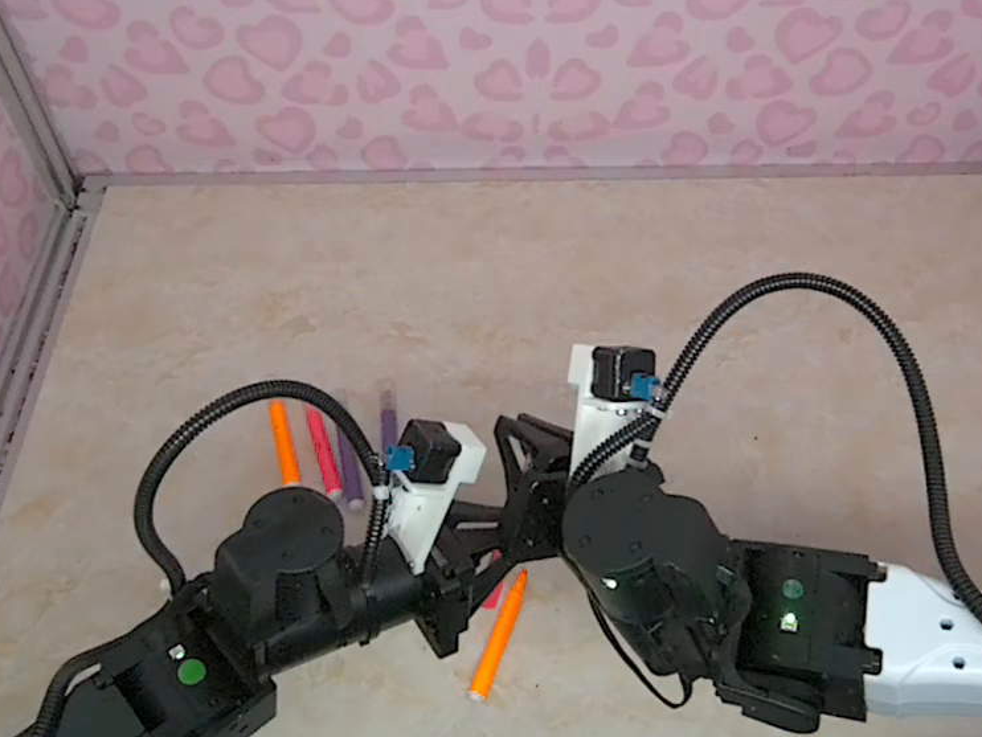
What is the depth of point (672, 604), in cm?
50.7
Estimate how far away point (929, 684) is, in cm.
47.3
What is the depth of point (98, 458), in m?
0.998
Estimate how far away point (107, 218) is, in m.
1.206
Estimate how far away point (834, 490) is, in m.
0.965
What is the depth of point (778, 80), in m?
1.166
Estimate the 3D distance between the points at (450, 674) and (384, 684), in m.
0.057
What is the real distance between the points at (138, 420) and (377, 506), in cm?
52.2
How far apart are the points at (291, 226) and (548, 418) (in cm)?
40.3
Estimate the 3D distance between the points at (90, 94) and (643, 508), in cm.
92.0
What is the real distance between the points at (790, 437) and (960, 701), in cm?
52.9
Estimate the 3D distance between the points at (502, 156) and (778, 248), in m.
0.355
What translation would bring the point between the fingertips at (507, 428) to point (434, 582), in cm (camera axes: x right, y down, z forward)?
-4.7, 8.1, -8.5
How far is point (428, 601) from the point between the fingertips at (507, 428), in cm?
13.0
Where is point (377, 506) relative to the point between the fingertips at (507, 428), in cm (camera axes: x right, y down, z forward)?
-8.0, 2.9, -10.4
